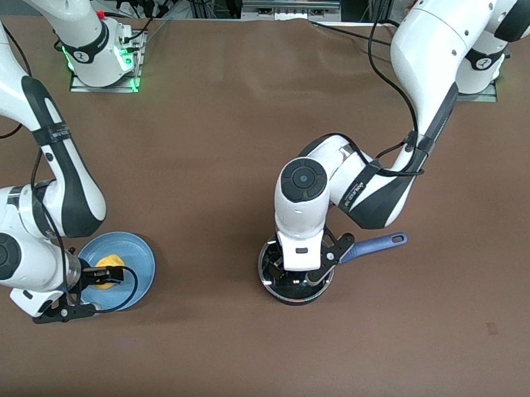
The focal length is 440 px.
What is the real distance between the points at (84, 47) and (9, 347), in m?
0.762
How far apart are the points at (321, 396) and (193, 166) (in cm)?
66.5
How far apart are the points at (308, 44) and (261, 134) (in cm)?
31.7
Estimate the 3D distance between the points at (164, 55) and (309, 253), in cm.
87.4
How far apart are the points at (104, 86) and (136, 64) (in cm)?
11.3
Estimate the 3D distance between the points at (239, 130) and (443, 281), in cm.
66.8
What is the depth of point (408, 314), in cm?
105.2
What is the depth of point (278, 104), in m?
1.225
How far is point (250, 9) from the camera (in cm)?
221.5
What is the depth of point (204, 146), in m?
1.197
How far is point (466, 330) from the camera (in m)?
1.039
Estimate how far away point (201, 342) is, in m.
1.030
